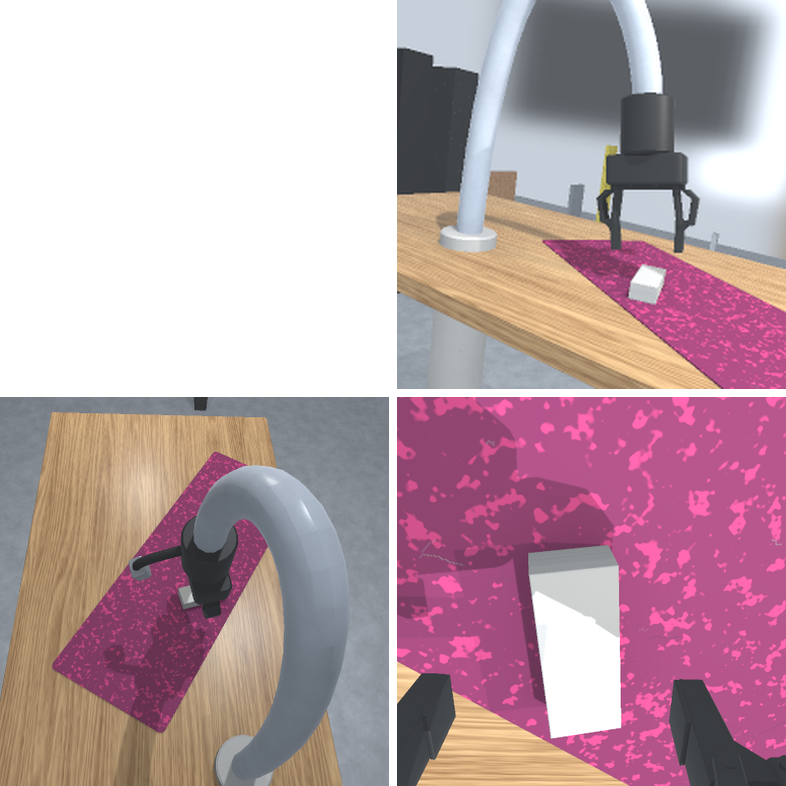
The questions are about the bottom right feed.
For this image, determine the depth of the point at (509,437). -> 15.0 cm
Which one is closer up, the block at (578,637) or the point at (687,637)? -> the block at (578,637)
The point at (567,401) or the point at (457,625), which one's closer? -> the point at (567,401)
What depth does the camera see the point at (477,433) at? -> 14.7 cm
Where along the depth axis is the point at (612,567), counting from the camera? -> 15.6 cm
Compute the norm of the vector from the block at (578,637) to the point at (612,567). -> 3.4 cm
